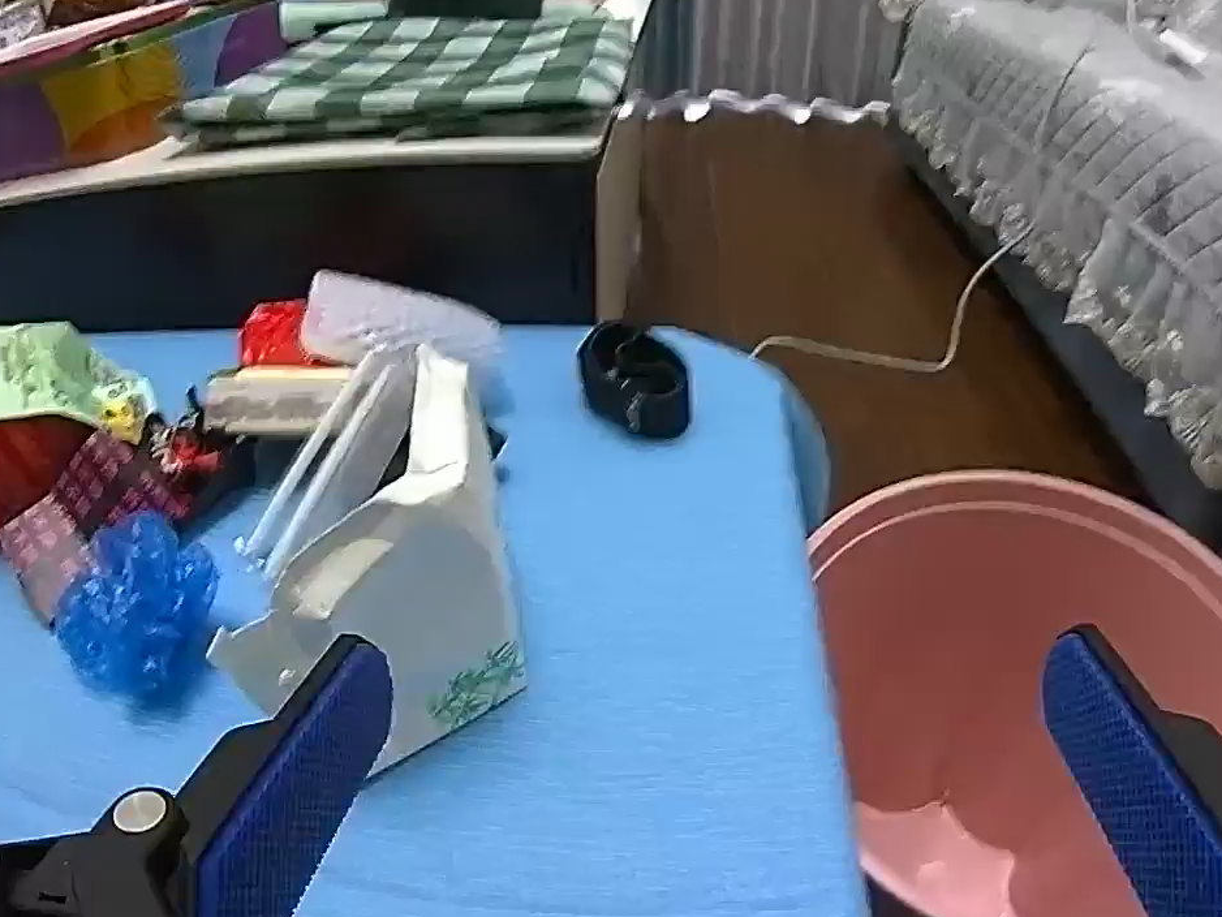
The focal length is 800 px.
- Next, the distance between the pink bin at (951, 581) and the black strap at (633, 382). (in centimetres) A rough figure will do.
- Approx. 20 centimetres.
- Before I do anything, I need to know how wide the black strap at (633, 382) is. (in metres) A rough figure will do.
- Approx. 0.04 metres.
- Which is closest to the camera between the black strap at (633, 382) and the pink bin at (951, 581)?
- The black strap.
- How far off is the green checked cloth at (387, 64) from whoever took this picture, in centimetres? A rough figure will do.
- Approx. 48 centimetres.
